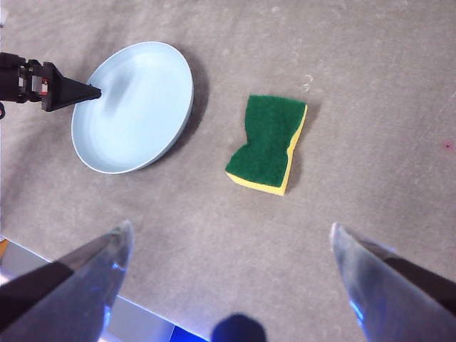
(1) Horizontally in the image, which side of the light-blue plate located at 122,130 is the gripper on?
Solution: right
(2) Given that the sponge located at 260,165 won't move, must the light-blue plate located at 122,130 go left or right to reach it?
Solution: right
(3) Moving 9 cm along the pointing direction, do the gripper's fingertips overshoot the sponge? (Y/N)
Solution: N
